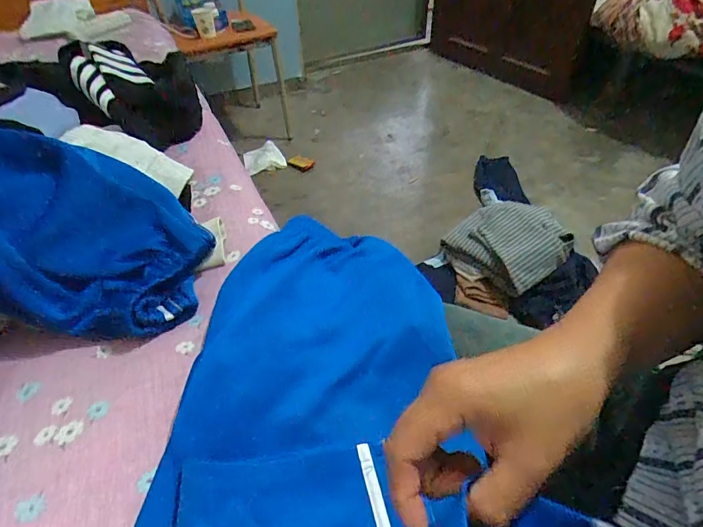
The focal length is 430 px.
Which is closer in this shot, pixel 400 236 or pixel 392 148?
pixel 400 236

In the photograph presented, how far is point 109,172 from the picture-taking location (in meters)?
0.53

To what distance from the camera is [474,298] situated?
3.845ft

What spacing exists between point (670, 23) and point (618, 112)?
311mm

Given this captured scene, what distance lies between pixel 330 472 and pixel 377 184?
1380 mm

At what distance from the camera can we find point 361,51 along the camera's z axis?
2.57 m

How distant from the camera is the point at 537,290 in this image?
3.709ft

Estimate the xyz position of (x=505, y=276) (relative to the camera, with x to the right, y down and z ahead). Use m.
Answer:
(0.424, 0.034, 1.176)

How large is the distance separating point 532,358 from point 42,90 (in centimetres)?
81.5

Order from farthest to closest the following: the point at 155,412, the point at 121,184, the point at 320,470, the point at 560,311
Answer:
1. the point at 560,311
2. the point at 121,184
3. the point at 155,412
4. the point at 320,470

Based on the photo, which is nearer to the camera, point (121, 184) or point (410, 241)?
point (121, 184)

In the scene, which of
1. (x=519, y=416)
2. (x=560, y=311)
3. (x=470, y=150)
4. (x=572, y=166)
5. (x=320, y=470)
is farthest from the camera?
(x=470, y=150)

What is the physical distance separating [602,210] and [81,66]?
1.62m

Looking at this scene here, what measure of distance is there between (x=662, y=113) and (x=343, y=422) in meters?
1.70

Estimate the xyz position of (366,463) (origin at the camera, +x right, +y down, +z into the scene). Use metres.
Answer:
(0.013, 0.174, 0.374)

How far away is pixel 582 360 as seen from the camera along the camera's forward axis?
235 mm

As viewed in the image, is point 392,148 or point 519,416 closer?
point 519,416

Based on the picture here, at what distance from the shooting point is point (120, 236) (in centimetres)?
51.1

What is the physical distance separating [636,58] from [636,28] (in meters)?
0.12

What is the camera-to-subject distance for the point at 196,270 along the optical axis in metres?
0.56

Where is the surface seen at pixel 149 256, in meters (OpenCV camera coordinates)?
(-0.244, -0.009, 0.518)

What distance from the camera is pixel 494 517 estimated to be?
20.4 centimetres

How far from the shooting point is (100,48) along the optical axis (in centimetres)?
72.6
